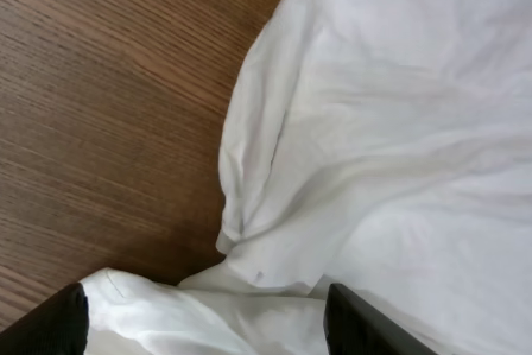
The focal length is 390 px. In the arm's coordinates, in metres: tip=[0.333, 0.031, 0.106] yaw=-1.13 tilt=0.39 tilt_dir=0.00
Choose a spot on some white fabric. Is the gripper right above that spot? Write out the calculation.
White fabric: pixel (405, 157)
Where the gripper would land: (170, 203)
Error right in the picture: about 0.143 m
Error up in the picture: about 0.026 m
Picture right, in the arm's axes = (cos(yaw), sin(yaw)) = (cos(-1.13), sin(-1.13)) = (0.427, -0.904)
Picture up, in the arm's axes = (-sin(yaw), cos(yaw)) = (0.904, 0.427)
Move = error right * picture right + error up * picture up = 0.143 * (0.427, -0.904) + 0.026 * (0.904, 0.427) = (0.085, -0.118) m
Target = tip + move = (0.333, 0.031) + (0.085, -0.118) = (0.418, -0.087) m
Length of the move = sqrt(0.085^2 + (-0.118)^2) = 0.145 m
Lined up (within 0.02 m)? 0.145 >= 0.02, so no
